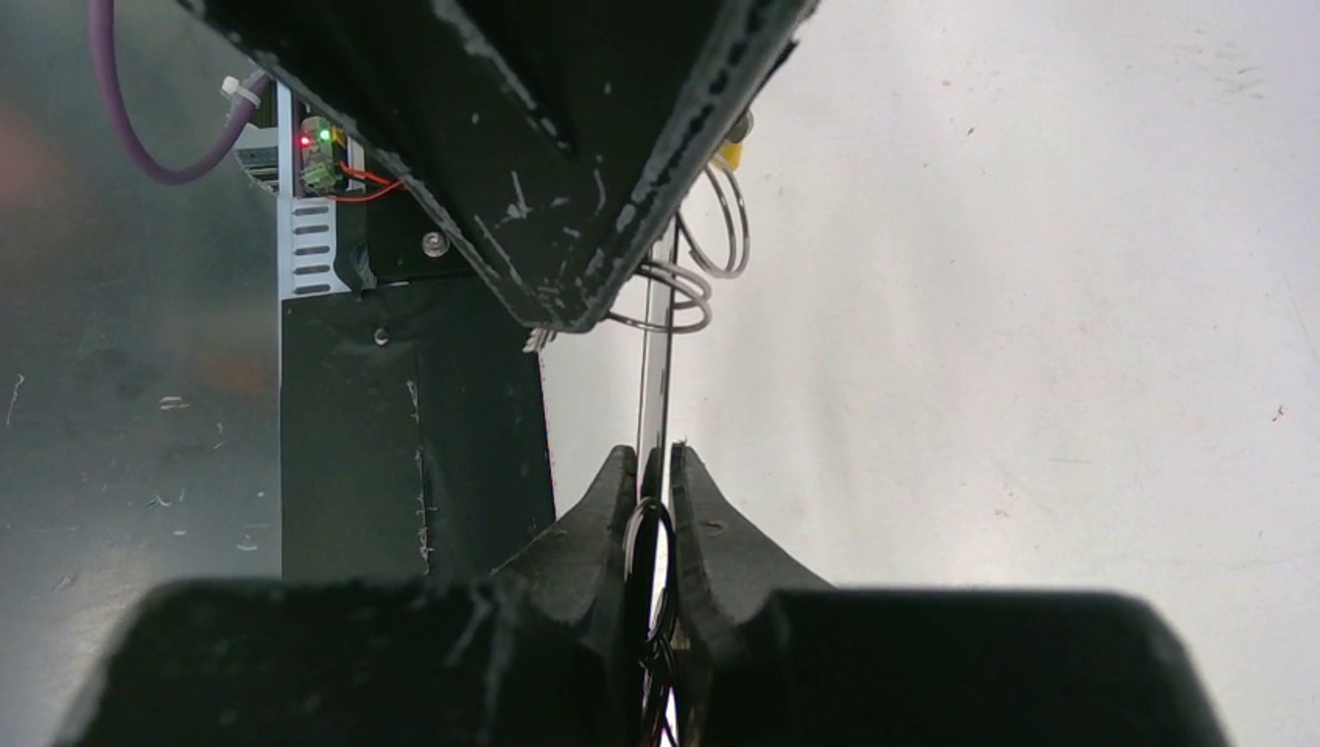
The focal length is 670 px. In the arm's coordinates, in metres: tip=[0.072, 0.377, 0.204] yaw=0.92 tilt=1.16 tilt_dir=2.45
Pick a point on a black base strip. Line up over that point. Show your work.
Black base strip: at (413, 452)
Where the gripper would land: (625, 519)
Error right in the image ≈ -0.105 m
Error up in the image ≈ 0.032 m
Image right, in the arm's axes = (cos(yaw), sin(yaw)) = (cos(0.92), sin(0.92)) = (0.606, 0.796)
Image up, in the arm's axes = (-sin(yaw), cos(yaw)) = (-0.796, 0.606)
Move = error right × image right + error up × image up = -0.105 × (0.606, 0.796) + 0.032 × (-0.796, 0.606) = (-0.089, -0.064) m
Goal = tip + move = (0.072, 0.377) + (-0.089, -0.064) = (-0.017, 0.313) m
Distance to move = √((-0.089)² + (-0.064)²) = 0.110 m
Lined up before the move (within 0.02 m)? 0.110 ≥ 0.02, so no
